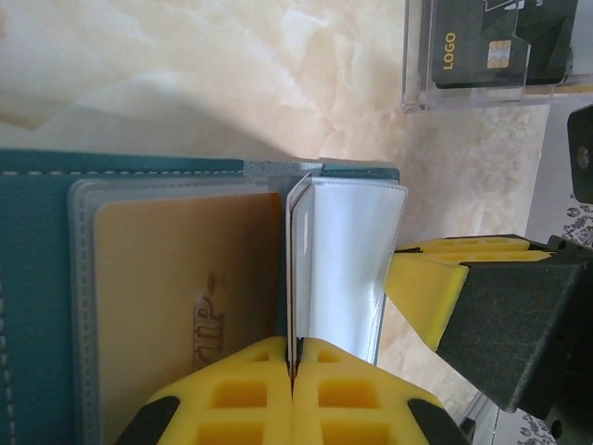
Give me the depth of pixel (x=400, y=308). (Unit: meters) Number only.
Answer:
0.152
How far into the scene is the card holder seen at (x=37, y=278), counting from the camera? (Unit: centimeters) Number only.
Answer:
7.0
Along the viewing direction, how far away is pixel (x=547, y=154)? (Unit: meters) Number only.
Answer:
0.496
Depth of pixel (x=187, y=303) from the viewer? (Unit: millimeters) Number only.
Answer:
96
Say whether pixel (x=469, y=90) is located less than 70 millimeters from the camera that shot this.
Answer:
No
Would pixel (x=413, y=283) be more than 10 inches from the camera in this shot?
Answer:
No
